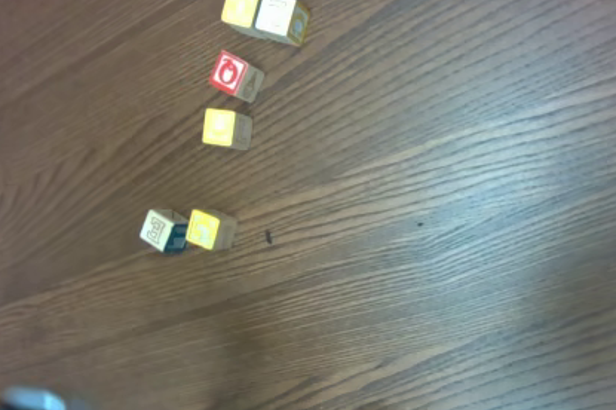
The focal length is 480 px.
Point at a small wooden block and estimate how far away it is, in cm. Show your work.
Pixel: (213, 226)
Opposite edges: (188, 224), (233, 235)
Size in pixels = √((233 − 188)² + (235 − 224)²) = 46 px
Real size ≈ 4.0 cm
Distance = focal length × real size ÷ size in pixels = 480 × 4.0 ÷ 46 = 41.7 cm
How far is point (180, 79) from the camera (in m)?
0.459
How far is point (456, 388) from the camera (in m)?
0.402
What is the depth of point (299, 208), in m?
0.432
